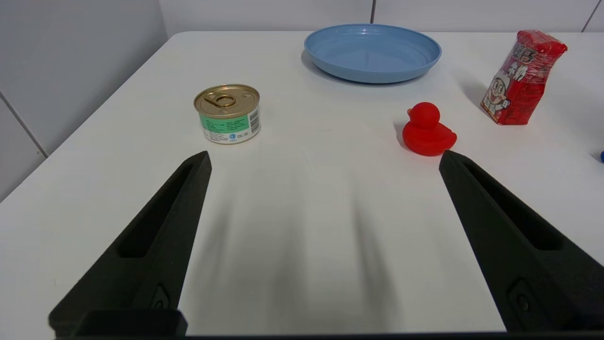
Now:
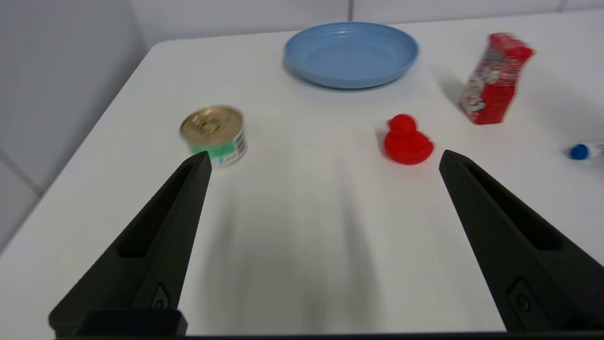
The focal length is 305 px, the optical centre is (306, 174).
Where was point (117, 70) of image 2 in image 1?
[136, 51]
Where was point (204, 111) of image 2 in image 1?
[220, 87]
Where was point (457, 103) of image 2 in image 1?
[480, 104]
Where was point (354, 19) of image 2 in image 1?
[375, 21]
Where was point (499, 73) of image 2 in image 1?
[527, 69]
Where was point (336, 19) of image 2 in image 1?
[358, 21]
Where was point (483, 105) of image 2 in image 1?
[508, 103]
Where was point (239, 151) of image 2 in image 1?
[253, 129]
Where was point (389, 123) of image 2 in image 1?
[409, 112]
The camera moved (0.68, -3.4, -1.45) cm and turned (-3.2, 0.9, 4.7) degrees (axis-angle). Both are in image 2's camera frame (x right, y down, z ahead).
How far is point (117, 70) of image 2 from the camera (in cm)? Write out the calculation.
Same point in image 1: (136, 51)
Lens distortion: small
Corrected for the turn = (136, 51) rotated by (3.2, -0.9, -4.7) degrees = (115, 45)
Parallax in y = 45 - 70 = -25 px
Pixels from centre = 45 - 174 = -129 px
Depth = (focal length · move down - pixels from centre · move ahead) / parallax = (305 · (-3.4) - (-129) · (-1.45)) / (-25) = (-1037 - 187.05) / (-25) = -1224.05 / (-25) = 49.0 cm
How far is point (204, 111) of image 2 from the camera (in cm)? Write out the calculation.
Same point in image 1: (220, 87)
Lens distortion: small
Corrected for the turn = (220, 87) rotated by (3.2, -0.9, -4.7) degrees = (206, 76)
Parallax in y = 76 - 111 = -35 px
Pixels from centre = 76 - 174 = -98 px
Depth = (focal length · move down - pixels from centre · move ahead) / parallax = (305 · (-3.4) - (-98) · (-1.45)) / (-35) = (-1037 - 142.1) / (-35) = -1179.1 / (-35) = 33.7 cm
